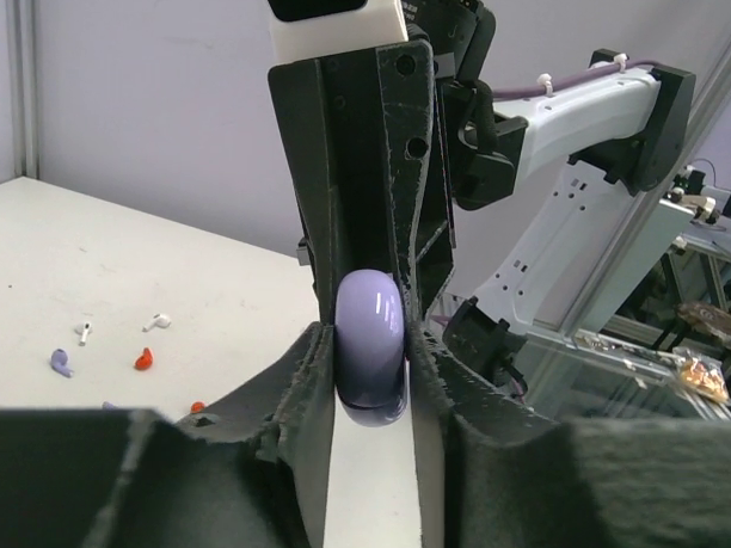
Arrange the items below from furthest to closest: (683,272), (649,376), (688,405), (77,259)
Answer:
(683,272) → (649,376) → (688,405) → (77,259)

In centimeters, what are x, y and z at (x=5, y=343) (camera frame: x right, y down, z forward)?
(-37.1, 7.1, 48.2)

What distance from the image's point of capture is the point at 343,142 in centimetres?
20.1

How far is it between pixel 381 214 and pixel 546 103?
0.227 metres

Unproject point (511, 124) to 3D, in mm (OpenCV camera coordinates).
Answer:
(103, -105, 325)

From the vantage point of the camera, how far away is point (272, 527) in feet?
0.227

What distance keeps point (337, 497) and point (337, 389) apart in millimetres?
352

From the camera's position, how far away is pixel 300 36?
0.194m

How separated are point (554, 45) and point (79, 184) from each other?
0.826m

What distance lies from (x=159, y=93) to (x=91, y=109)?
0.124m

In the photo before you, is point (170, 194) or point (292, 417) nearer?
point (292, 417)

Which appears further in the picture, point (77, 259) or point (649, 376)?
point (649, 376)

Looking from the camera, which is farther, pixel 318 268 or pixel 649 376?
pixel 649 376

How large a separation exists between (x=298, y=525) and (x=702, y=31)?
86.0 cm

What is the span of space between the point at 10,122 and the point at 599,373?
110.5cm

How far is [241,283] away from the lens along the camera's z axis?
2.315 feet

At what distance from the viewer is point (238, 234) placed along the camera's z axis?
85.7cm

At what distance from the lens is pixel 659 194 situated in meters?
0.749

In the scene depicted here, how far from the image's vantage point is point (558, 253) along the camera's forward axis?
19.53 inches

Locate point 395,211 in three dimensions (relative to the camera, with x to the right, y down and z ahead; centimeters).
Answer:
(1.1, -2.3, 17.2)

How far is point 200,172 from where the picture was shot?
31.92 inches

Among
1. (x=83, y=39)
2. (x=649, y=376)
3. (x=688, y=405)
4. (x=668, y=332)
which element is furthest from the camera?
(x=668, y=332)

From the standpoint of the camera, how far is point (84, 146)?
806 millimetres
